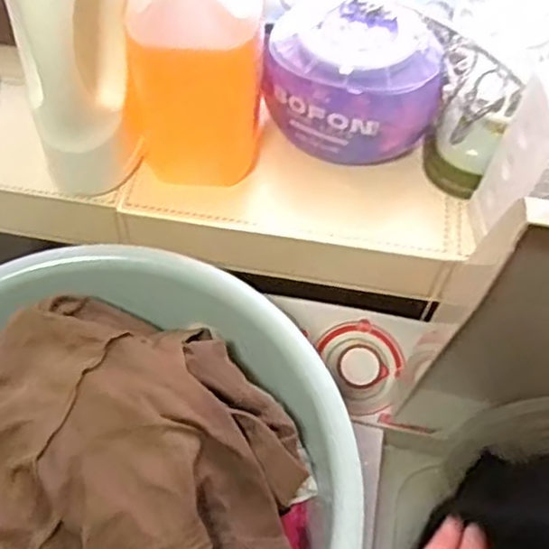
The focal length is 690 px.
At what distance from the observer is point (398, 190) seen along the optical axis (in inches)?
27.78

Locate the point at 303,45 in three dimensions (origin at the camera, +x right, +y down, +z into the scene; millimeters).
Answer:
(23, -196, 607)

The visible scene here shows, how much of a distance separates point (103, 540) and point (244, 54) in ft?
1.199

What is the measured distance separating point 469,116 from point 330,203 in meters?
0.156

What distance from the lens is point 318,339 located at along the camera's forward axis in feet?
2.270

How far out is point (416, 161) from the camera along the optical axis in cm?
69.9

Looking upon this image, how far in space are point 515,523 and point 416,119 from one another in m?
0.375

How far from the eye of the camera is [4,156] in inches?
27.42

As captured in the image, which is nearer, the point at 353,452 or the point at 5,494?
the point at 5,494

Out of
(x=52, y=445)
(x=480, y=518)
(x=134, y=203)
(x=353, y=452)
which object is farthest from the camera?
(x=134, y=203)

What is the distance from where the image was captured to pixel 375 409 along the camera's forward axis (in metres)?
0.666

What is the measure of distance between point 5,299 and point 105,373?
0.177 meters

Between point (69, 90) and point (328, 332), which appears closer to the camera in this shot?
point (69, 90)

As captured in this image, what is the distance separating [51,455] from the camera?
17.10 inches

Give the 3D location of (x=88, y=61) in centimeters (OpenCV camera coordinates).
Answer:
(-15.0, -17.1, 54.4)

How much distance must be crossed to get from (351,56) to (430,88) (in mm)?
74

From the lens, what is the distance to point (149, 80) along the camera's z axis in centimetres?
54.9

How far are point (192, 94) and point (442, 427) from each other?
1.220 ft

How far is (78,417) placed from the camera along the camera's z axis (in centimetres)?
45.0

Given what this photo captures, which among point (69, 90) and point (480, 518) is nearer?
point (480, 518)

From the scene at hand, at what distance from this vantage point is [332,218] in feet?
2.328

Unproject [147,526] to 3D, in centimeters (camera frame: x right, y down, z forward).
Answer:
(-7.9, 15.6, 41.5)

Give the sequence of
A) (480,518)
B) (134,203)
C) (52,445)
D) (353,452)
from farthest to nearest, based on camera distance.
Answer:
(134,203) → (353,452) → (52,445) → (480,518)
